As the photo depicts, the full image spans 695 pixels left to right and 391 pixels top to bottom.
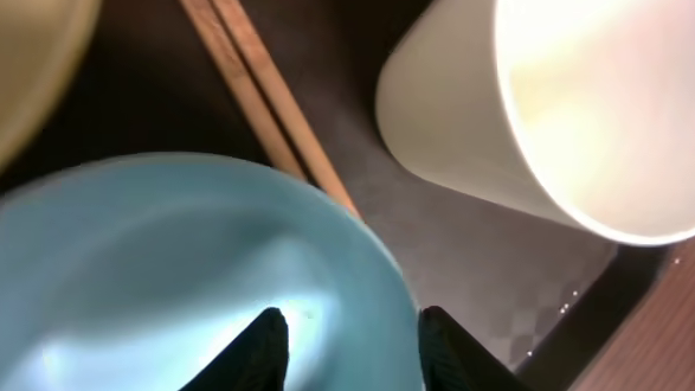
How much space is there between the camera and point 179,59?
4.77 inches

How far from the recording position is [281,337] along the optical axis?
3.55 inches

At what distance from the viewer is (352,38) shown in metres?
0.14

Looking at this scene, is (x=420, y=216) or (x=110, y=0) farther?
(x=420, y=216)

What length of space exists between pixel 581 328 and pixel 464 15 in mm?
162

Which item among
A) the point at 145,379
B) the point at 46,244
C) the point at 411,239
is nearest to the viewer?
the point at 46,244

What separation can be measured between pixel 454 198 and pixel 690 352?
0.561ft

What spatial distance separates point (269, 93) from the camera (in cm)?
12.7

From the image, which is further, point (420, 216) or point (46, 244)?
point (420, 216)

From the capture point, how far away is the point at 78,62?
4.28 inches

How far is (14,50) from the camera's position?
10.3 centimetres

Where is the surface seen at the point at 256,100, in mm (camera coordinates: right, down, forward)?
(-30, -32, 127)

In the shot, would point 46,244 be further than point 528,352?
No

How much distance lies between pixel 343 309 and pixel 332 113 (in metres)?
0.07

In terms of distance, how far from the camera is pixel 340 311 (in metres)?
0.13

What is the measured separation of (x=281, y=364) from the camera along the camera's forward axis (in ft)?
0.30

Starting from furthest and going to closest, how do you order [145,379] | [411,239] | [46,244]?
[411,239]
[145,379]
[46,244]

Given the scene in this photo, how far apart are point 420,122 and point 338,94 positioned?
0.05 m

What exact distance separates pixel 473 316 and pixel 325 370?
0.07 meters

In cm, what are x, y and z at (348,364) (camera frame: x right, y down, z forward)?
(0.0, 5.5, 12.6)

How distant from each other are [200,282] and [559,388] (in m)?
0.15

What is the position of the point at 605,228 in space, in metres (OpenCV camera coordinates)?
(0.045, 0.006, 0.067)

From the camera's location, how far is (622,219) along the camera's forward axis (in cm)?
7.5
